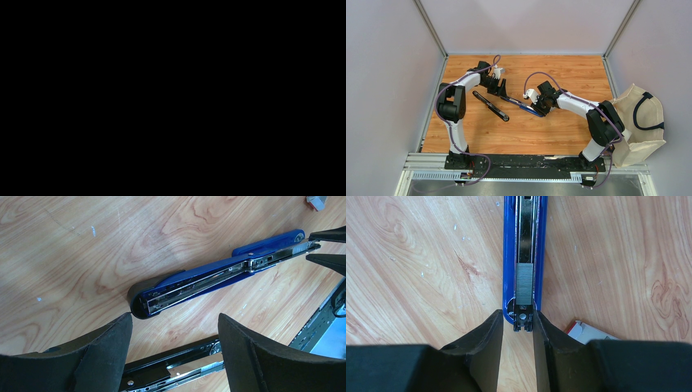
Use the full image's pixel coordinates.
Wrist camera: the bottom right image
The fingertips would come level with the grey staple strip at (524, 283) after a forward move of 0.01 metres.
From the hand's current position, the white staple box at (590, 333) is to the right.
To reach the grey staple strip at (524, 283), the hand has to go right.
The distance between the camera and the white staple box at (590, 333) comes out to 0.18 metres.
